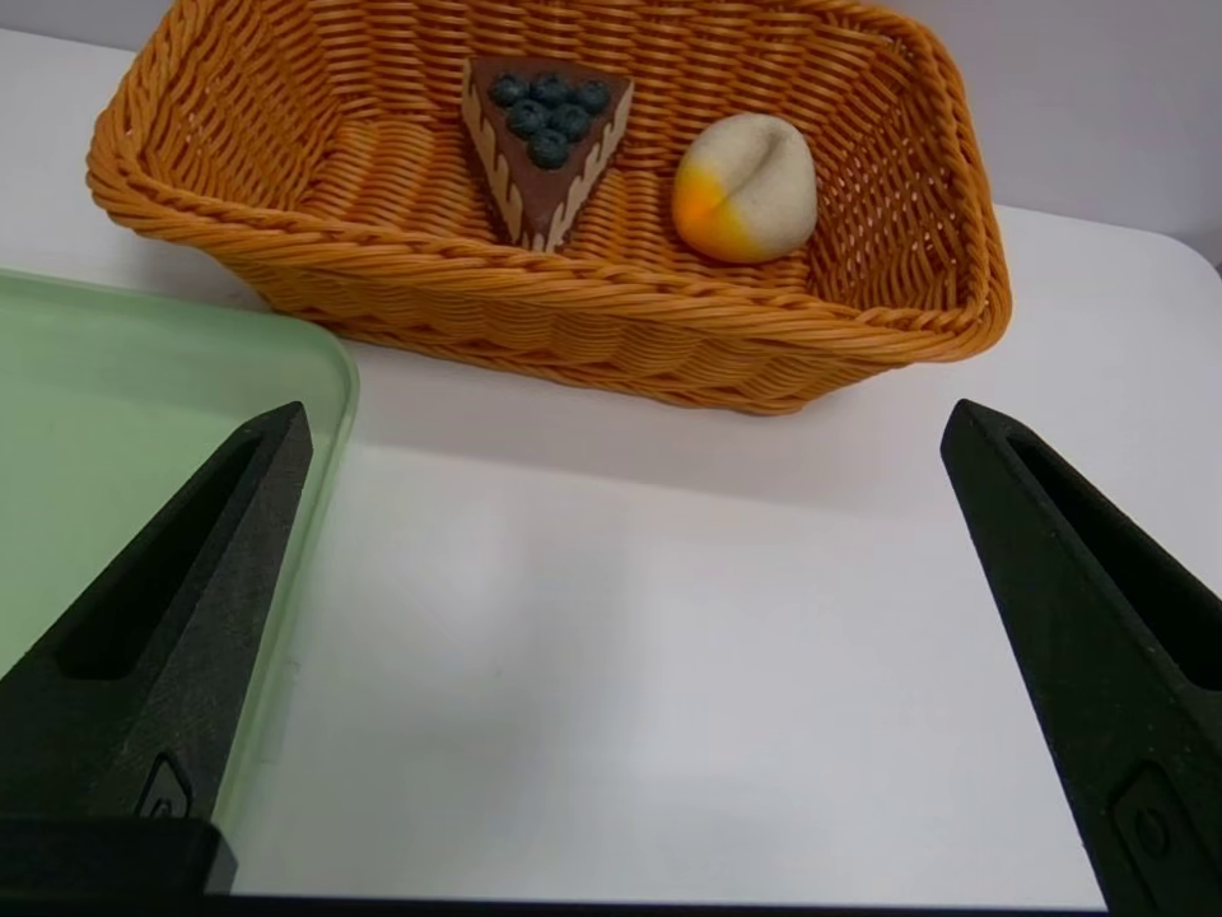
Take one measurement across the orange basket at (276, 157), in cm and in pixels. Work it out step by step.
Physical size: about 28.7 cm
Edge pixels: (102, 206), (990, 206)
Size in the image = 990 - 102 = 888 px
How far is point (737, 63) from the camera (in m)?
0.362
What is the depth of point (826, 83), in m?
0.362
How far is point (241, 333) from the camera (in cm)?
32.0
